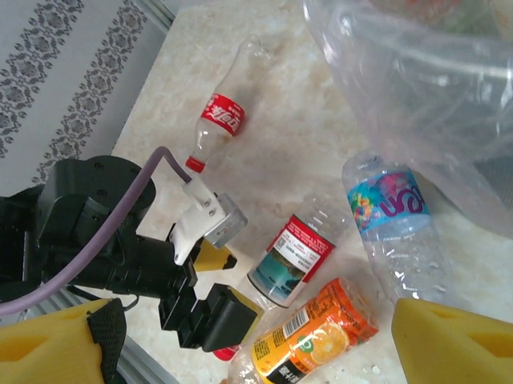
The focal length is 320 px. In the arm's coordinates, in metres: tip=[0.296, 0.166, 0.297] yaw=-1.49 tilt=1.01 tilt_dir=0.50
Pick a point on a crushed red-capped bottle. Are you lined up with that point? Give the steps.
Crushed red-capped bottle: at (220, 122)
Going straight down, the gripper lands at: (410, 331)
Offset right in the picture ≈ -0.210 m
Offset up in the picture ≈ 0.306 m
Picture right, in the arm's axes = (cos(yaw), sin(yaw)) = (cos(-1.49), sin(-1.49)) = (0.081, -0.997)
Picture up, in the arm's axes = (-sin(yaw), cos(yaw)) = (0.997, 0.081)
Move = offset right × picture right + offset up × picture up = -0.210 × (0.081, -0.997) + 0.306 × (0.997, 0.081) = (0.288, 0.234) m
Goal = tip + move = (0.296, 0.166) + (0.288, 0.234) = (0.584, 0.400) m
Length of the move = √(0.288² + 0.234²) = 0.371 m
Lined up (within 0.02 m)? 0.371 ≥ 0.02, so no
